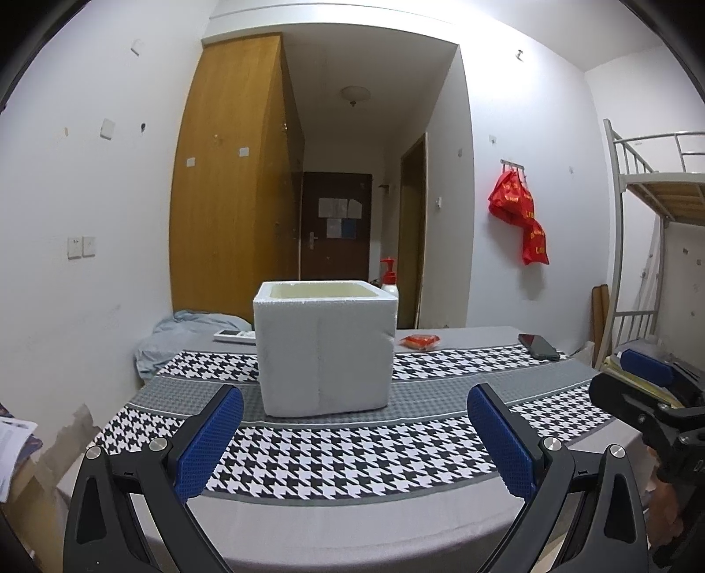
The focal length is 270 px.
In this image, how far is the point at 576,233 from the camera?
1.500 m

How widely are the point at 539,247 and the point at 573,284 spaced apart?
0.592 meters

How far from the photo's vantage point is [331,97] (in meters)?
2.212

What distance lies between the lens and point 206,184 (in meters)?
1.310

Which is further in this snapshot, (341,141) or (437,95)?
(341,141)

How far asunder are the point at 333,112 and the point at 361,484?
134.41 inches

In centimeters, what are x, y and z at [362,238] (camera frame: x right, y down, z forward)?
(12.5, -100.9, 394.4)

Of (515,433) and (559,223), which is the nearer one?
(515,433)

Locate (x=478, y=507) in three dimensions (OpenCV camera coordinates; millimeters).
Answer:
(118, 190, 185)

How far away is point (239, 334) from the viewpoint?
1.939 feet

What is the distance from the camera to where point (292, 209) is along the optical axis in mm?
2887

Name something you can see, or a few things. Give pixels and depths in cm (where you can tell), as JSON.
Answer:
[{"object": "metal bunk bed", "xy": [617, 220]}, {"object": "white remote", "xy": [236, 336], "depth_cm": 58.5}, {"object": "white foam box", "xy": [325, 348], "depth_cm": 32.2}, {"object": "small red soft packet", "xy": [421, 340], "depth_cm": 58.6}]

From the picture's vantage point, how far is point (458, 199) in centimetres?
158.2

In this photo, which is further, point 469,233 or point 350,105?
point 350,105

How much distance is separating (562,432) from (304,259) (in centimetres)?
390.0

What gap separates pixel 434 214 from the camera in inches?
78.63

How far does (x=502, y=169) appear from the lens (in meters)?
1.353

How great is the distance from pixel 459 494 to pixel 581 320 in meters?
2.312
